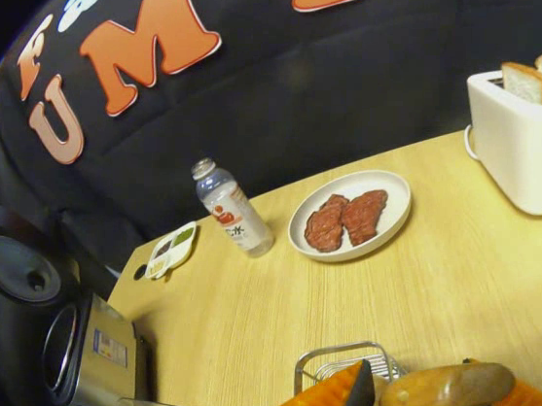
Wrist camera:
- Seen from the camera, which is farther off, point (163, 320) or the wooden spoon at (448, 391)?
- Point (163, 320).
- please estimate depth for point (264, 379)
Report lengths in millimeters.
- 325 millimeters from the camera.
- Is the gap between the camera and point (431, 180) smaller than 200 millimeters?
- No
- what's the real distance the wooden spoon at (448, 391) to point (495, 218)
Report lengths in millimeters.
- Somewhere around 345 millimeters.
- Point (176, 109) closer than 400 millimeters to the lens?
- No
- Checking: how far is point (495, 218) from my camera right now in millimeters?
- About 323 millimeters.
